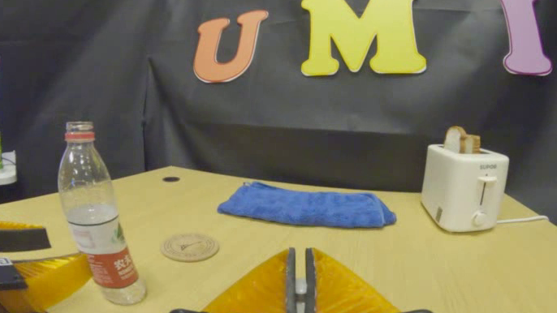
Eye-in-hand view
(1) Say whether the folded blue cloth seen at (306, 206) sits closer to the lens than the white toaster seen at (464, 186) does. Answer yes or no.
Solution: no
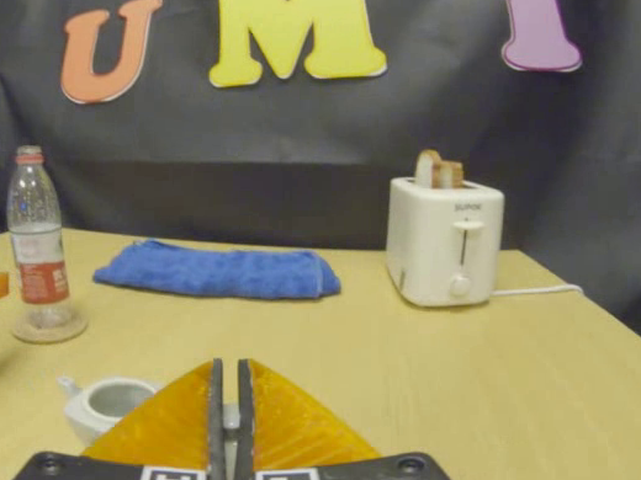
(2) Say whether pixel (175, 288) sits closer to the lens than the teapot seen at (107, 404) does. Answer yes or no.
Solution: no
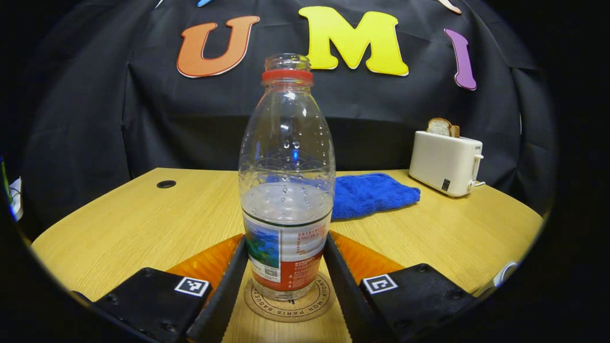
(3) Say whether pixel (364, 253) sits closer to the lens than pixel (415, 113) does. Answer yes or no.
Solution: yes
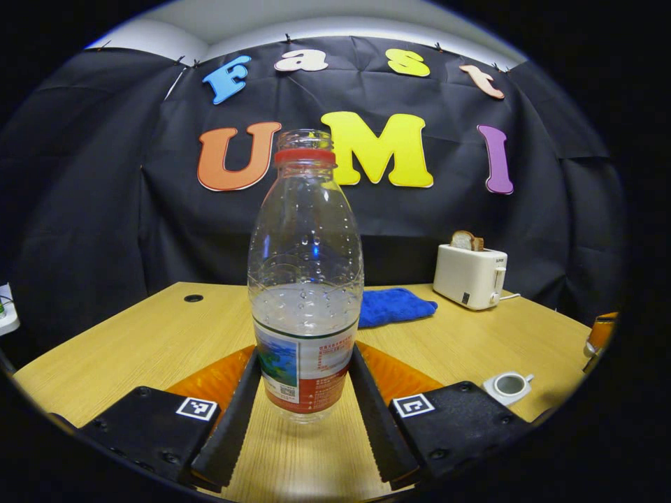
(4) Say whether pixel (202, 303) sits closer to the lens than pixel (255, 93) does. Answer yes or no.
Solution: yes
